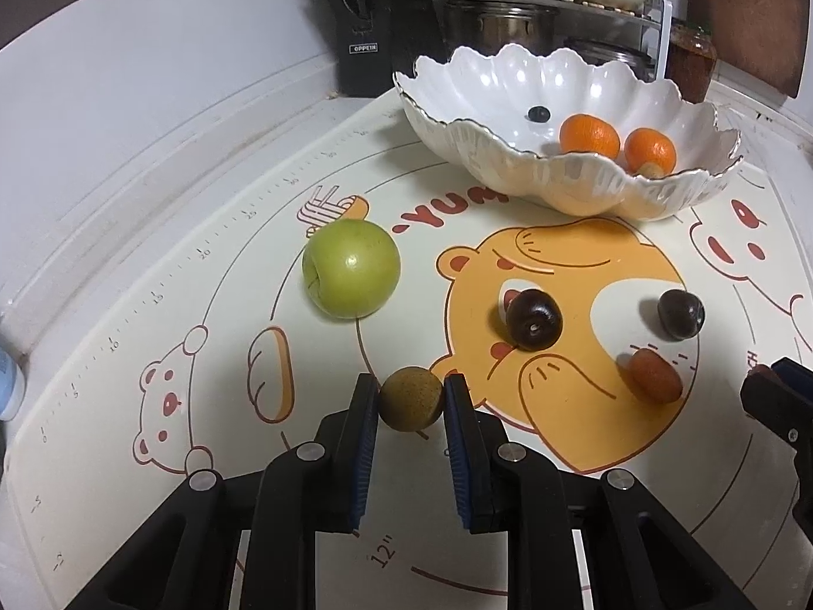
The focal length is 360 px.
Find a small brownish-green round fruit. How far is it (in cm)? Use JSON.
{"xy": [410, 399], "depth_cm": 10.9}
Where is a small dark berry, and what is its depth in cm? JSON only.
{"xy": [539, 113], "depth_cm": 30.3}
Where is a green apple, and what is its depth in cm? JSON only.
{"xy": [351, 268], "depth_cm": 15.8}
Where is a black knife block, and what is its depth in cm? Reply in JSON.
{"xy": [380, 18], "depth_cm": 33.8}
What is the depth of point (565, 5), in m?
0.38
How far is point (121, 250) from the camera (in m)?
0.26
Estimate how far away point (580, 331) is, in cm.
16.7
